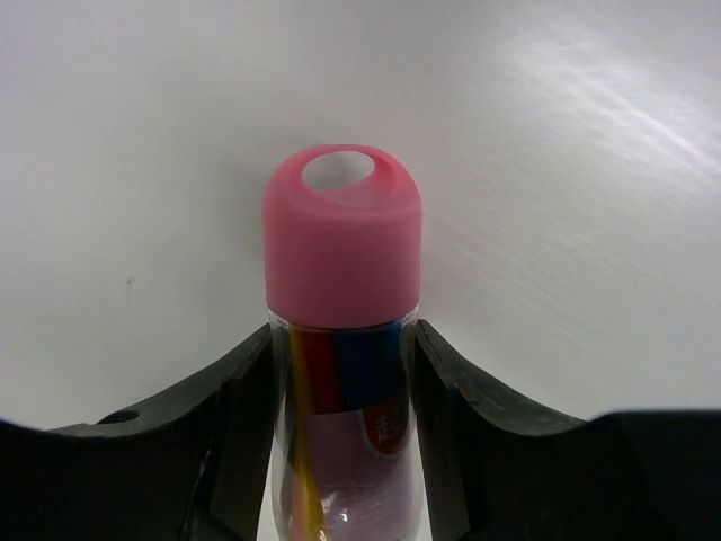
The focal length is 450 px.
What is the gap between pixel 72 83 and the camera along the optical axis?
0.530 ft

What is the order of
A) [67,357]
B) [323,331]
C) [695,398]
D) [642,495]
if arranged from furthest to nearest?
[67,357], [695,398], [323,331], [642,495]

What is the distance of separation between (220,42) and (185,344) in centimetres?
11.9

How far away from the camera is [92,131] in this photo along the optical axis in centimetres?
16.6

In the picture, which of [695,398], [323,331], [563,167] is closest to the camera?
[323,331]

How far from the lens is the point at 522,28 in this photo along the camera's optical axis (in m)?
0.141

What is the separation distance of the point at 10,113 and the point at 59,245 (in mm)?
52

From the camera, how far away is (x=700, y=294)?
160mm

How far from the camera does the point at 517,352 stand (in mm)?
174

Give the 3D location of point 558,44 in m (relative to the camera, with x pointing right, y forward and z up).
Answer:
(0.063, 0.141, 0.073)

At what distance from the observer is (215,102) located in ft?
0.518

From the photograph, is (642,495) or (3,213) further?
(3,213)

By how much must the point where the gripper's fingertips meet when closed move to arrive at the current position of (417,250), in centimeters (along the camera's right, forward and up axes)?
(2.4, 0.7, 2.7)

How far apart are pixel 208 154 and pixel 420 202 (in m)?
0.080

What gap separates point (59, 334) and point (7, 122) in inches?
3.50

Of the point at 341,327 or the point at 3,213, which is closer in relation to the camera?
the point at 341,327

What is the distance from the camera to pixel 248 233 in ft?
0.562

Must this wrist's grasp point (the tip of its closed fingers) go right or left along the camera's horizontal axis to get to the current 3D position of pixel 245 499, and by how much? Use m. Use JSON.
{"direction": "left", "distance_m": 0.021}

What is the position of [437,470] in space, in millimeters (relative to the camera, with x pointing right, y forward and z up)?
(16, 96, -43)

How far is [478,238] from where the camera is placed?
6.40 inches

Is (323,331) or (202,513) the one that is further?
(323,331)

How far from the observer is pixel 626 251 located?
158mm

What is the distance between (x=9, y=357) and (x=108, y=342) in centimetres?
5.2

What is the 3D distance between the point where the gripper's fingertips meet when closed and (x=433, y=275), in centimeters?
4.2

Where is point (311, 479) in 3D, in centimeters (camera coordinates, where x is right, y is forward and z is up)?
(-1.5, 12.9, -6.0)

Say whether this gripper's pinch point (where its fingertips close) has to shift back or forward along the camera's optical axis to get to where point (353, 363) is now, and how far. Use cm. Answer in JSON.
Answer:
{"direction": "back", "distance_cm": 1.9}

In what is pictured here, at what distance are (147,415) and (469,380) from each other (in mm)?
61
